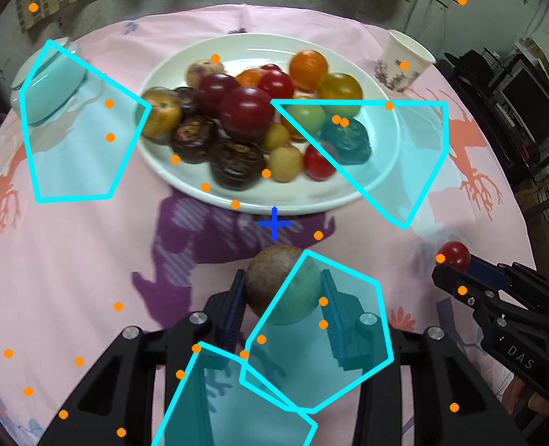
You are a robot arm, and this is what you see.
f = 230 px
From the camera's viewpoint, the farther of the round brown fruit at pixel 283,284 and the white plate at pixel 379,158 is the white plate.
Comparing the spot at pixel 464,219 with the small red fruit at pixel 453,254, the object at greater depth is the spot at pixel 464,219.
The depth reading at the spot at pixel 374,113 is 216 millimeters.
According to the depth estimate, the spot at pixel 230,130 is 145 millimeters from the camera.
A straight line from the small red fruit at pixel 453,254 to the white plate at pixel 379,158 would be 105 millimeters long.
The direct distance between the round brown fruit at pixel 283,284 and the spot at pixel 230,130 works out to 105 millimeters.
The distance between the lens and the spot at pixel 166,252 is 153 millimeters.
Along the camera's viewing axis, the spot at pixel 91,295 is 130 millimeters out.
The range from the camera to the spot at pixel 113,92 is 195 millimeters.
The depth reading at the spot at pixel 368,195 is 195 millimeters.
